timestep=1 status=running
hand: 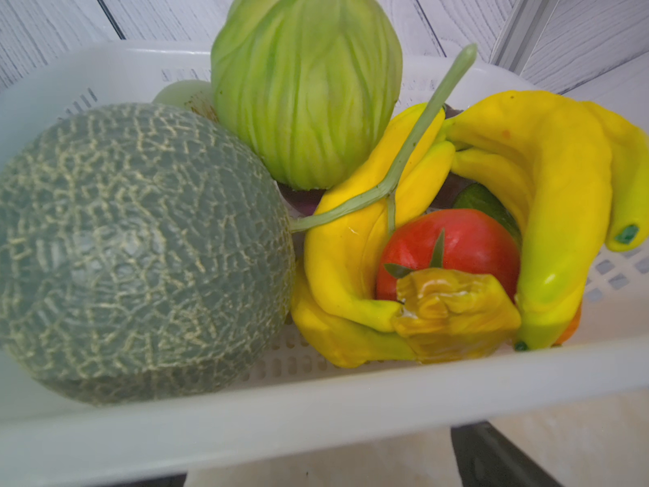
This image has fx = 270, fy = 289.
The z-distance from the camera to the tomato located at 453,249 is 11cm.
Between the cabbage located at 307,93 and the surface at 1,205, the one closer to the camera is the surface at 1,205.
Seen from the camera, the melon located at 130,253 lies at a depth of 6cm.
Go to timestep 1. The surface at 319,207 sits 12cm from the camera.
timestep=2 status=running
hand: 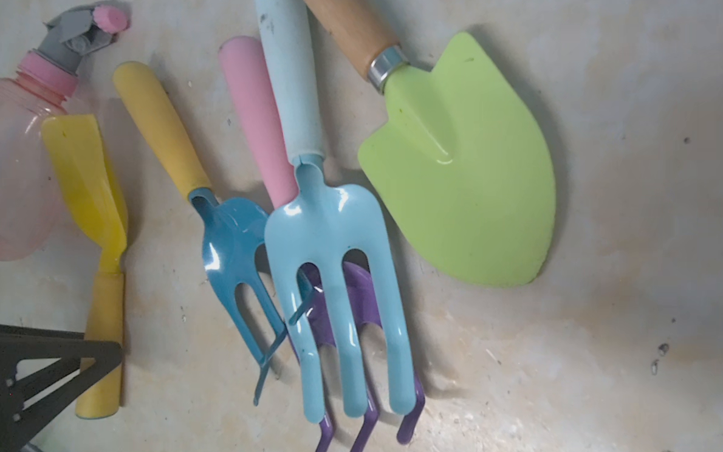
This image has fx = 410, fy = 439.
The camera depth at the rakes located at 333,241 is 20cm.
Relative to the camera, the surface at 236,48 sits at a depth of 23cm.
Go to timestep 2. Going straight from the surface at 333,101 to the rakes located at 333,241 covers 7cm.
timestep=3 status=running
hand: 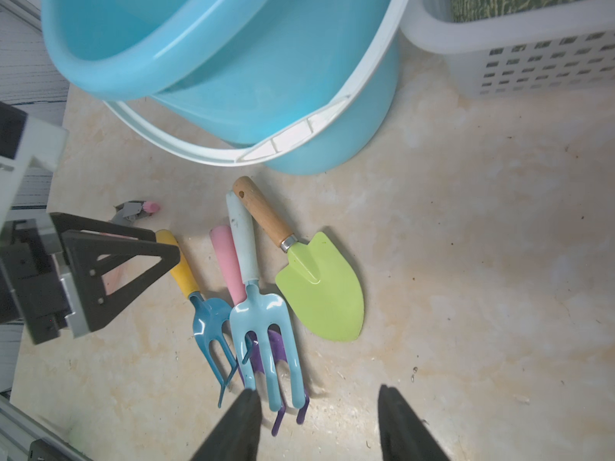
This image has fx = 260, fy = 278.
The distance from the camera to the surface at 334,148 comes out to 22cm.
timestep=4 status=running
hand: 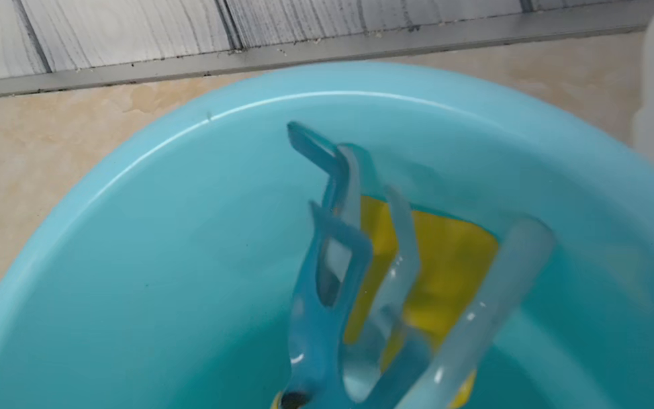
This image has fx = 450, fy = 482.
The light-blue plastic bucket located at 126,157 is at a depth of 14cm.
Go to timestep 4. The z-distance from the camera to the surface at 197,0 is 35cm.
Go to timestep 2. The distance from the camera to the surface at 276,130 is 22cm.
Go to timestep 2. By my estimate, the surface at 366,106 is 21cm from the camera.
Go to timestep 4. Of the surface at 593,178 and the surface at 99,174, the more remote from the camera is the surface at 99,174.
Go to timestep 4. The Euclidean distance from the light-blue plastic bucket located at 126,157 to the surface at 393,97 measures 9cm.
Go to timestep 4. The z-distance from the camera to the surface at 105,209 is 14cm.
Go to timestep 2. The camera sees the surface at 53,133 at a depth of 32cm.
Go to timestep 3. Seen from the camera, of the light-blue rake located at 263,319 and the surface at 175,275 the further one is the surface at 175,275.
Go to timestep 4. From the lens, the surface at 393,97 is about 13cm away.
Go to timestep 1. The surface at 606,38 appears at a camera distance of 29cm.
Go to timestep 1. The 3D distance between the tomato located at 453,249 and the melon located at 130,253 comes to 11cm.
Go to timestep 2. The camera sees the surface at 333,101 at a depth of 22cm.
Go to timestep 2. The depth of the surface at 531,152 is 15cm.
